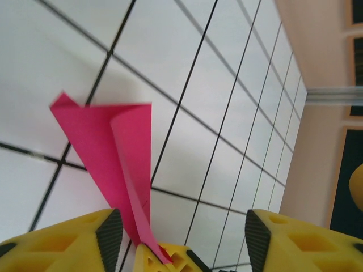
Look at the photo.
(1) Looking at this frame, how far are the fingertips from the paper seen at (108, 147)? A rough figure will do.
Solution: approximately 12 centimeters
